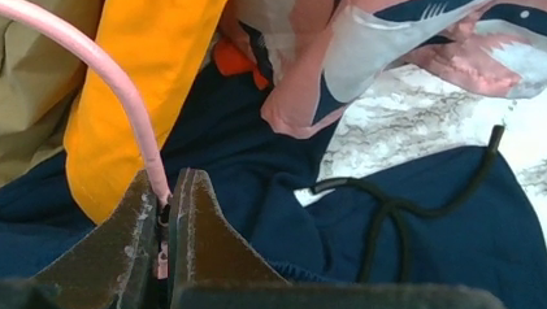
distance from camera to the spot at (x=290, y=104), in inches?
11.3 inches
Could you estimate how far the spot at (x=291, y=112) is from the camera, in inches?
11.3 inches
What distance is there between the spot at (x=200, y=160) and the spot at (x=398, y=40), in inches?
6.7 inches
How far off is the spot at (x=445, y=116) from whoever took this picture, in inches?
18.6 inches
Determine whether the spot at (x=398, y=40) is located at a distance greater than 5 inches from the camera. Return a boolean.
true
